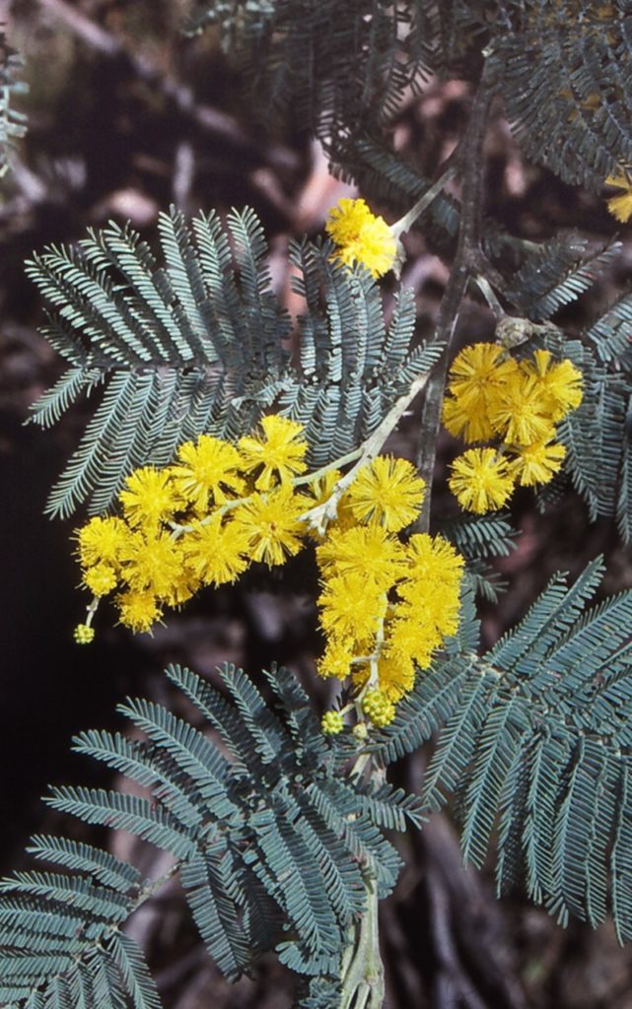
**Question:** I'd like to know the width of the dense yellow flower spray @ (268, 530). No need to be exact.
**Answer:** 35 millimeters

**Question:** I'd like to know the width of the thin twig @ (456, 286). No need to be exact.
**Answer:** 2 millimeters

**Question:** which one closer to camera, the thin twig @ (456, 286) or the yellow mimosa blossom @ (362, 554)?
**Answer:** The yellow mimosa blossom

